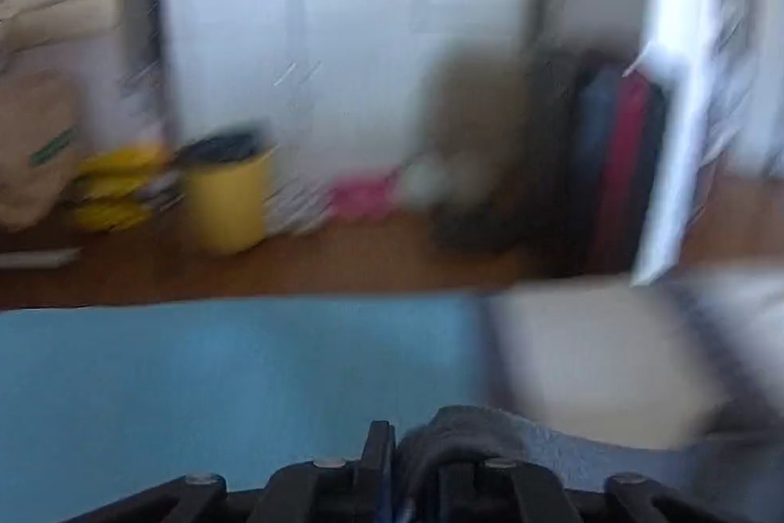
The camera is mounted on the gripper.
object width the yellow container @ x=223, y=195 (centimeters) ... 19.1
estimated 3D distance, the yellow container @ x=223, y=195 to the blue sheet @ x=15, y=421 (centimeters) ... 104.3
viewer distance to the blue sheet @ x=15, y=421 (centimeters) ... 33.0
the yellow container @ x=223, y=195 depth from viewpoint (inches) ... 51.4
